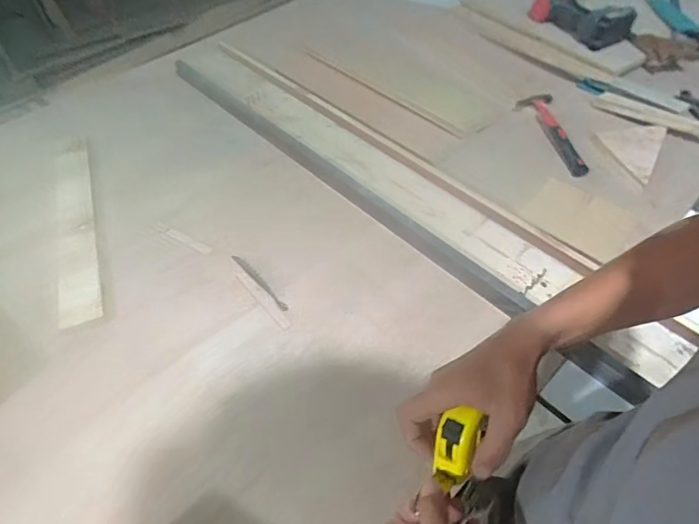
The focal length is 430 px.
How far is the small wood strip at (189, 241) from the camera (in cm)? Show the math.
Edges: (167, 231), (211, 253)
Real span ≈ 9.0 cm
Apparent span = √((211 − 167)² + (253 − 231)²) = 49 px
Distance from the camera = focal length × real span / apparent span = 430 × 9.0 / 49 = 79.0 cm
